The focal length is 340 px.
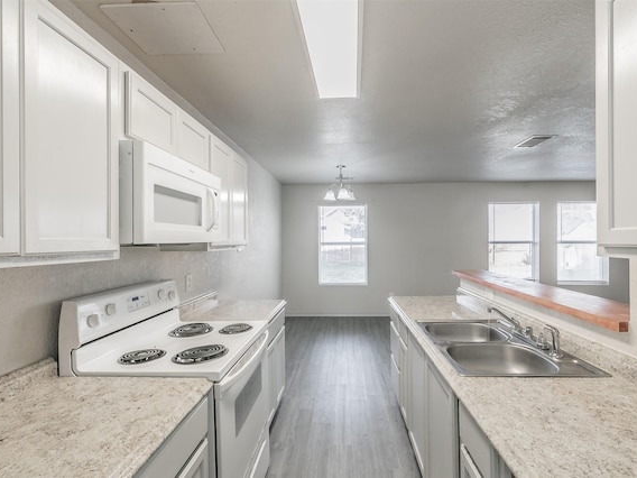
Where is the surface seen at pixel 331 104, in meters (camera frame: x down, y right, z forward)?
(-1.00, 0.10, 2.51)

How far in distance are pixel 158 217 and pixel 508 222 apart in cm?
623

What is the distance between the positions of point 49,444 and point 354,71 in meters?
2.12

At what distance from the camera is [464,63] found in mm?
1929

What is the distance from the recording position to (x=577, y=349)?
1466 millimetres

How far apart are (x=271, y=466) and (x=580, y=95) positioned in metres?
3.30

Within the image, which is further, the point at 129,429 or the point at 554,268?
the point at 554,268

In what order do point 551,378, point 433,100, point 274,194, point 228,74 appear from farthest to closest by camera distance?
point 274,194
point 433,100
point 228,74
point 551,378

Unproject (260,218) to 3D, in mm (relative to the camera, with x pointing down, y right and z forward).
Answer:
(-288, -793, 4673)

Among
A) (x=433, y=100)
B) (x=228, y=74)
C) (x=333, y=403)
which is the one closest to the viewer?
(x=228, y=74)

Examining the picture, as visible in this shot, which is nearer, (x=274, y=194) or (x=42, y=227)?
(x=42, y=227)

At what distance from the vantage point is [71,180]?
1.06 m

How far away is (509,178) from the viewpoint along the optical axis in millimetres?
5633

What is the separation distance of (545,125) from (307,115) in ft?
7.01

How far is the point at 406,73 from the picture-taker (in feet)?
6.67

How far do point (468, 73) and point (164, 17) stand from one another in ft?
5.55

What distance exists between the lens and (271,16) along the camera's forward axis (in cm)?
153

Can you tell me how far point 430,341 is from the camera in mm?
1793

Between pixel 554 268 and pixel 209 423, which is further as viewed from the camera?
pixel 554 268

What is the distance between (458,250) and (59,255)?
5996 mm

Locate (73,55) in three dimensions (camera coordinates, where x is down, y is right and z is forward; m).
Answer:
(-0.58, -0.77, 1.08)

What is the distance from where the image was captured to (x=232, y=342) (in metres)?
1.74

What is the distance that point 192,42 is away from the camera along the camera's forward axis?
1713mm
